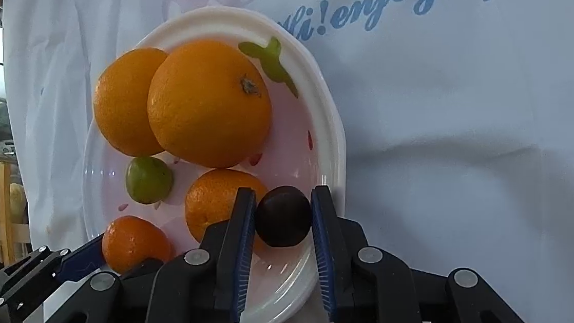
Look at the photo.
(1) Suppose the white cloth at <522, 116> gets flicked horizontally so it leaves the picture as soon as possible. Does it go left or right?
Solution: right
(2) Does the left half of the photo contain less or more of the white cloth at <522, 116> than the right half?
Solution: less
